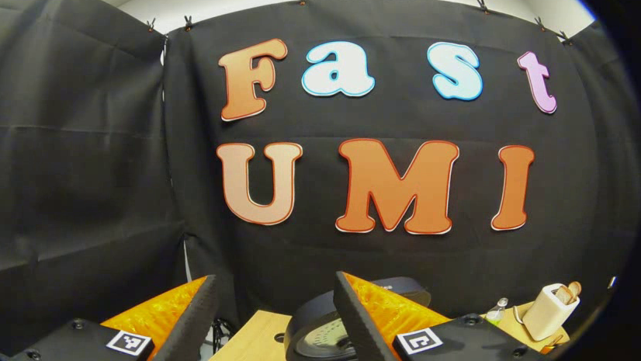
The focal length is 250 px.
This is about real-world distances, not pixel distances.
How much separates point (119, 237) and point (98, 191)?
0.19 metres

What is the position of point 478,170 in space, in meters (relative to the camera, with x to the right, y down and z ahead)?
(0.514, -0.029, 0.684)

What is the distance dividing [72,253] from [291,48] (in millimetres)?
1064

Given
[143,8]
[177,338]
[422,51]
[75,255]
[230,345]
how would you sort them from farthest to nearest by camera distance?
[143,8]
[422,51]
[230,345]
[75,255]
[177,338]

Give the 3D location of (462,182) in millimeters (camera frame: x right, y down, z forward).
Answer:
(455, 13, 696)

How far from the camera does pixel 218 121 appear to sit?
871mm

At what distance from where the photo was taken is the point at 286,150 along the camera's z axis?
81.1 centimetres

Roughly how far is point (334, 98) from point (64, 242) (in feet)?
3.19

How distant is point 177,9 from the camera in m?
0.83

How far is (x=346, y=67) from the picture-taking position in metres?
0.76

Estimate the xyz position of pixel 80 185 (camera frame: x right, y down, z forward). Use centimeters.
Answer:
(-68.7, 2.6, 46.9)

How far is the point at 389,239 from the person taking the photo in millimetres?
758

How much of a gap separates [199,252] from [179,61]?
101.2 centimetres

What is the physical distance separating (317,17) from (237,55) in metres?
0.36

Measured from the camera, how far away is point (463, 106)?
682mm

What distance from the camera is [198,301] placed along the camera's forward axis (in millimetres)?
108

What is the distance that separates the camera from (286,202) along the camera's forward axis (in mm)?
832

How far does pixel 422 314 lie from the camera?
3.90 inches

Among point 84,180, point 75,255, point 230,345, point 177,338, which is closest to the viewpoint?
point 177,338

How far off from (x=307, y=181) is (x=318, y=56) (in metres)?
0.50

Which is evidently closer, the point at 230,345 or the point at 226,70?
the point at 230,345

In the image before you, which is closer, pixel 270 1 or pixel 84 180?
pixel 84 180
